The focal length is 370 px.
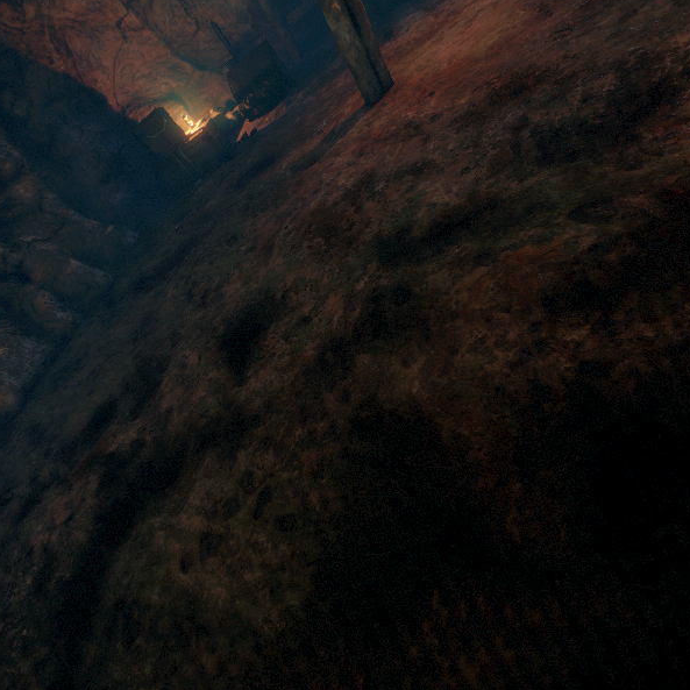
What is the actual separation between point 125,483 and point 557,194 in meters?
4.77

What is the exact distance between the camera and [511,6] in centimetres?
522

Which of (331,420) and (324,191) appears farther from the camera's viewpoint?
(324,191)

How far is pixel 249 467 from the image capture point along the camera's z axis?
300 centimetres

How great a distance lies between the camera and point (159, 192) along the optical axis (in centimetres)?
1182

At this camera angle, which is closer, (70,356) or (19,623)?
(19,623)

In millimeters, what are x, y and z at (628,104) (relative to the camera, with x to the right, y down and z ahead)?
(2392, -2031, 3119)

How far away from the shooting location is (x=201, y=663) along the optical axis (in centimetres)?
229

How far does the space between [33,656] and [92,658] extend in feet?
2.65

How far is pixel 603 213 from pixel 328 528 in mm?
2840

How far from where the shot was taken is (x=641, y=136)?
286cm

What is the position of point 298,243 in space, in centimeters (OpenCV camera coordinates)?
(-59, -130, 473)

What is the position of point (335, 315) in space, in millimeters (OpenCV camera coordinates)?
(-89, -283, 3577)

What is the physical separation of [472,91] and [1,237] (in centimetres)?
1022

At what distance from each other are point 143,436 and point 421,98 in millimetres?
5882

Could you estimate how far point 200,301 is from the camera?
533 centimetres

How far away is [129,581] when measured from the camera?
2927 millimetres

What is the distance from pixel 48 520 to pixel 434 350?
4.35 meters

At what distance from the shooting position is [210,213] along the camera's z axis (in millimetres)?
7777

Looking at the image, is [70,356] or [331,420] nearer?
[331,420]

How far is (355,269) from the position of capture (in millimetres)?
3831

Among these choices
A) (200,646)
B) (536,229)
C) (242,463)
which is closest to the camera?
(200,646)

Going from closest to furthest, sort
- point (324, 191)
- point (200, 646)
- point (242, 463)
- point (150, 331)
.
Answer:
point (200, 646) → point (242, 463) → point (324, 191) → point (150, 331)
